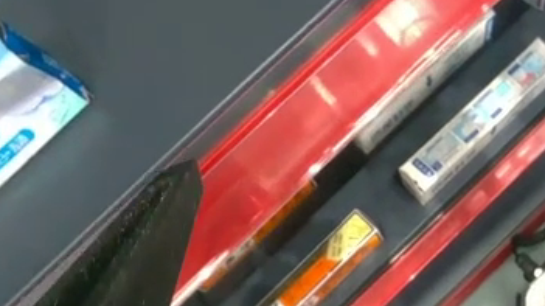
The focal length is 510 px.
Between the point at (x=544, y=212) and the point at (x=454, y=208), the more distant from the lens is the point at (x=544, y=212).
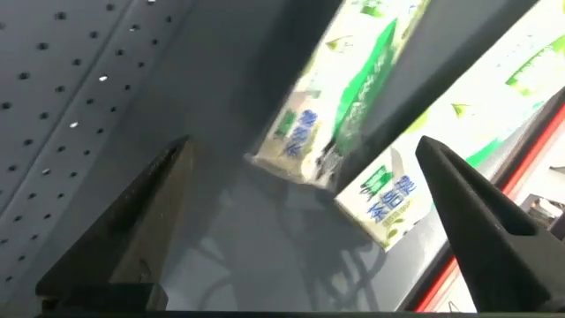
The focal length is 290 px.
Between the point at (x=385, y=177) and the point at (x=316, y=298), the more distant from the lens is the point at (x=316, y=298).
